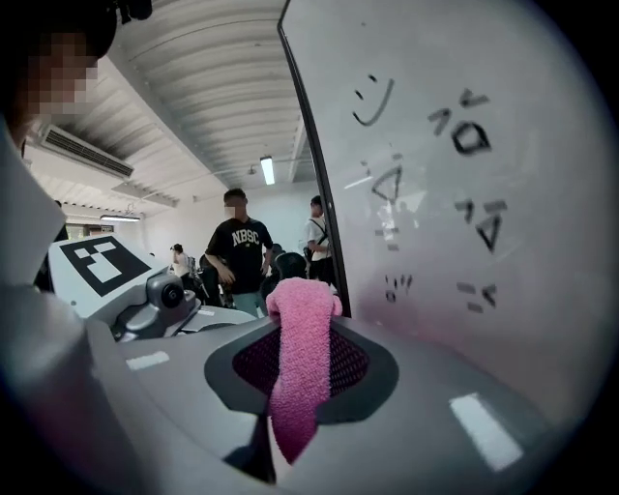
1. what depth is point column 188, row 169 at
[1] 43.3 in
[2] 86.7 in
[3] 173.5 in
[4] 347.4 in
[2]
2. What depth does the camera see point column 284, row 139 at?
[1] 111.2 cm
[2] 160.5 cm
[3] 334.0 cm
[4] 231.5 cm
[4]
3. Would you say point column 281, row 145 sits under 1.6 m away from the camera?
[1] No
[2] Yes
[1]
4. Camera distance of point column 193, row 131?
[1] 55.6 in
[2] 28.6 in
[1]
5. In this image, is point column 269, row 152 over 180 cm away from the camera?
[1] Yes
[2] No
[1]
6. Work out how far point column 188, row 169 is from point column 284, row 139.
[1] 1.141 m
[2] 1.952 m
[2]
